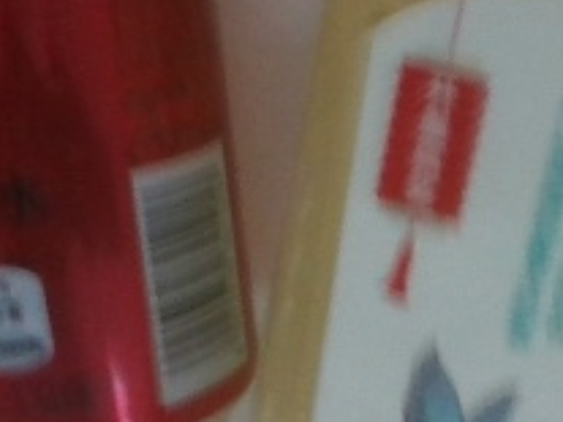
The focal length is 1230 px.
What's the camera's distance to the surface at (240, 80)?
Answer:
0.222 m
How far is the surface at (425, 306) from me, looking through this camera?
Answer:
0.181 m
Could you estimate how far the surface at (148, 385) is from the camera?
Answer:
0.166 m
From the camera, how far is the surface at (221, 289)?
Answer:
0.173 m
